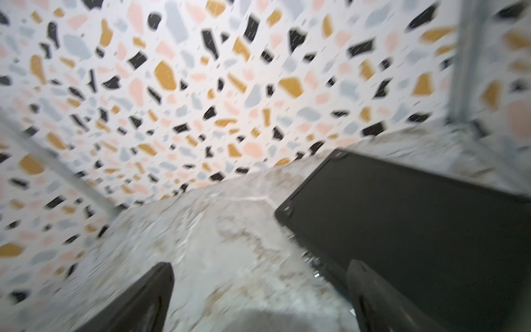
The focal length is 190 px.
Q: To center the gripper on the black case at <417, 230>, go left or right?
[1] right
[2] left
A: [1]
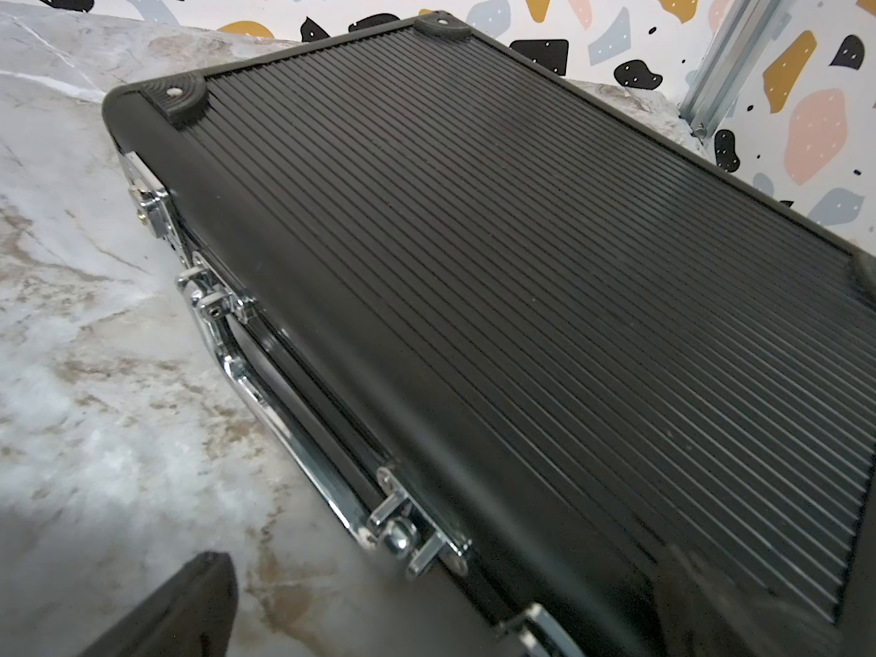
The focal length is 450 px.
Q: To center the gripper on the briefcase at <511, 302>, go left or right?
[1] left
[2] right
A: [2]
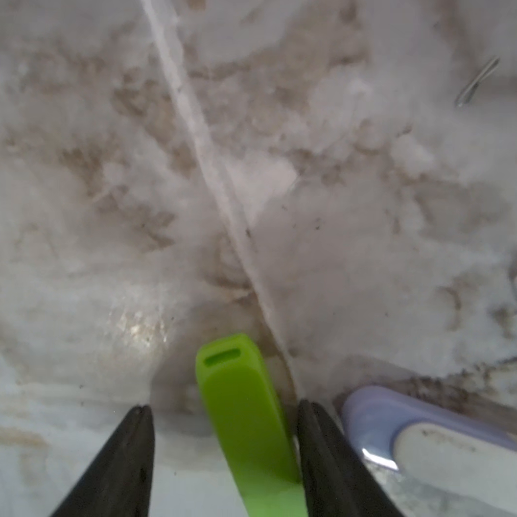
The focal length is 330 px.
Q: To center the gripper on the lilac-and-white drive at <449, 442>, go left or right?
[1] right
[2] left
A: [1]
